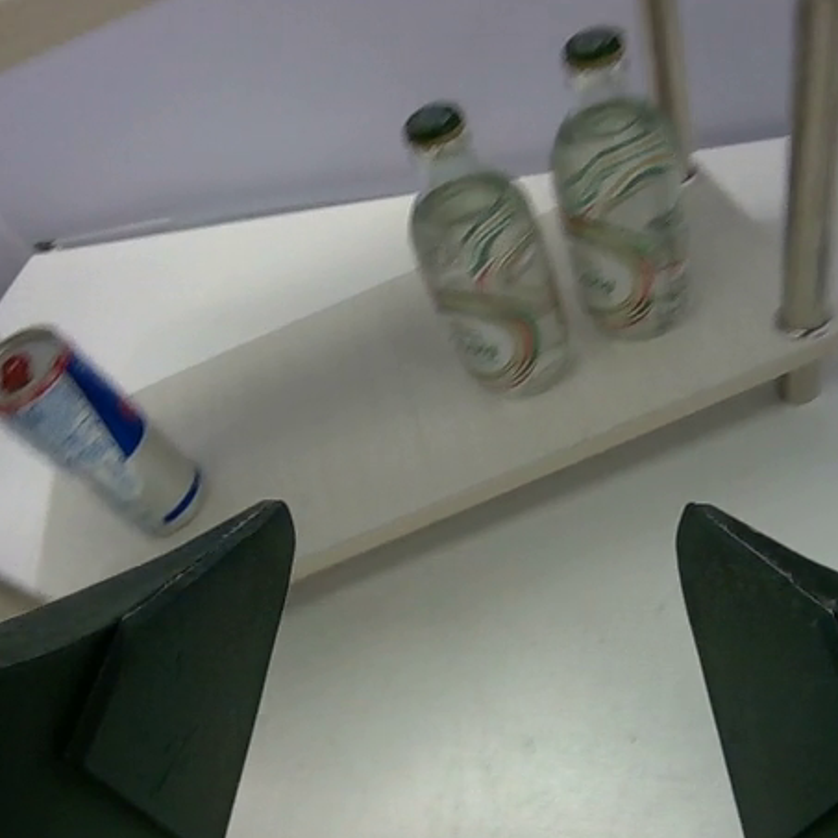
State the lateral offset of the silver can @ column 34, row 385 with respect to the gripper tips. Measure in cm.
21 cm left
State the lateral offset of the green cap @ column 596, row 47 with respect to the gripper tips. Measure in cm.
5 cm right
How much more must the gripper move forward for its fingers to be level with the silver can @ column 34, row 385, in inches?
6 in
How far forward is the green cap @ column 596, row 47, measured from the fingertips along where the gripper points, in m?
0.23 m
